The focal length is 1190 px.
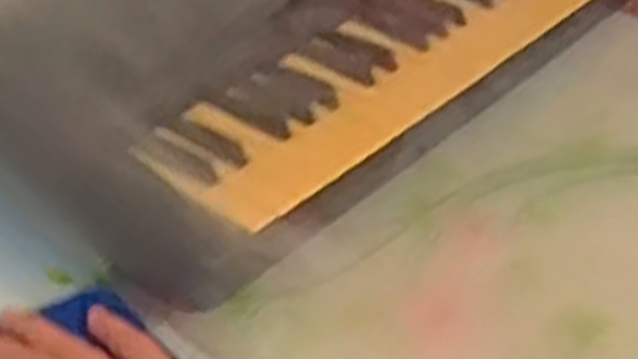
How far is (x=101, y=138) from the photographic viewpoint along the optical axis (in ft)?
2.08

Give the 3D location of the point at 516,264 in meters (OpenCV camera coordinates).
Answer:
(0.115, 0.049, 0.702)

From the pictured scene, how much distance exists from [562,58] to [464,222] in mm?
207

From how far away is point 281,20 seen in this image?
0.76 m

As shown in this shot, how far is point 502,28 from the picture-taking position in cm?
85.6

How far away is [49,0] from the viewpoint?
70.7 centimetres

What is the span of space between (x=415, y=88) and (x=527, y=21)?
15.0 cm

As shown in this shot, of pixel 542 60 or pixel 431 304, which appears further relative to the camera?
pixel 542 60

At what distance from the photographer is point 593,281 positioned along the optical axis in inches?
27.10

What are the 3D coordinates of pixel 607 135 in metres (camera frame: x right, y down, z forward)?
(0.195, -0.030, 0.818)

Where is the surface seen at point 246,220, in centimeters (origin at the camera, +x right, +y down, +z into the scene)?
(-3.8, 2.1, 62.5)

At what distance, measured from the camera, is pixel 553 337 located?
64.9 cm

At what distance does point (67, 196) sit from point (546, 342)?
0.27 metres

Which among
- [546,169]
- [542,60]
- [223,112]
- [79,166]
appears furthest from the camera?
[542,60]

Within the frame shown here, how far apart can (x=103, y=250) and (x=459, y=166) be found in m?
0.24

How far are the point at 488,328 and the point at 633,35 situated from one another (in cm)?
36.6

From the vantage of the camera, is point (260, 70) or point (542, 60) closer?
point (260, 70)

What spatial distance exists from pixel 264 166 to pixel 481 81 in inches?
8.07

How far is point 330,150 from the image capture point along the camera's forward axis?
0.70 metres

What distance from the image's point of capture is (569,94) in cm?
83.7

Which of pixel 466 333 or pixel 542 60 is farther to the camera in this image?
pixel 542 60

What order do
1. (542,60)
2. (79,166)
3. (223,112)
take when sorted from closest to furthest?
(79,166), (223,112), (542,60)

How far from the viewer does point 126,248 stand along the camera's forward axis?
608mm
